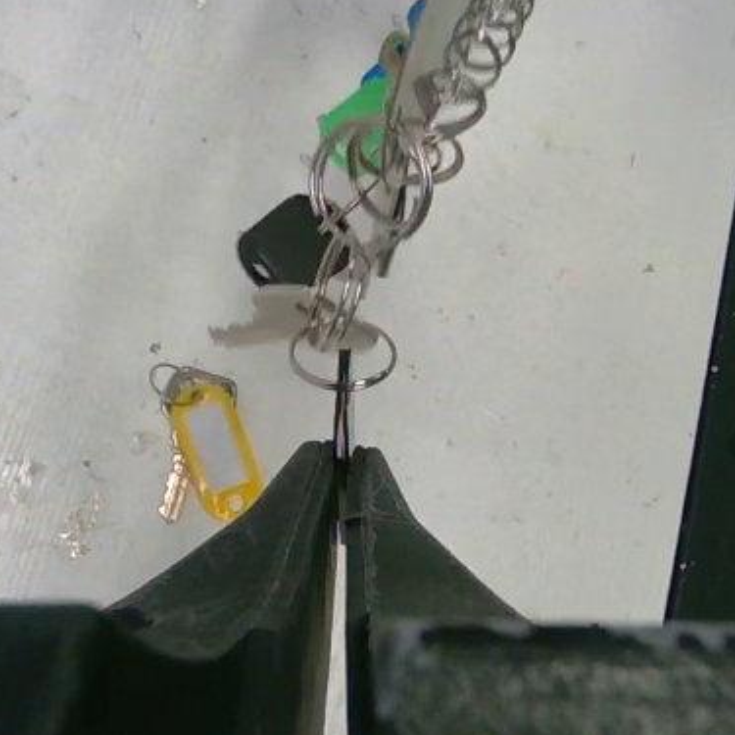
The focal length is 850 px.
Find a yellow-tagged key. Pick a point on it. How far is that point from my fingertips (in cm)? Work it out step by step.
Where the fingertips would meet: at (344, 461), depth ≈ 14.9 cm
Yellow-tagged key: at (202, 408), depth ≈ 29.4 cm
Ahead = object depth - fingertip depth = 29.4 - 14.9 = 14.5 cm
Right of the fingertips ≈ -5.4 cm
Down from the fingertips ≈ -0.2 cm
Distance = √(ahead² + right² + down²) = √(14.5² + (-5.4)² + (-0.2)²) = 15.5 cm
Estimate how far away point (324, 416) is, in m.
0.311
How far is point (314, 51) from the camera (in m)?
0.339
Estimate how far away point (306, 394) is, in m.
0.310
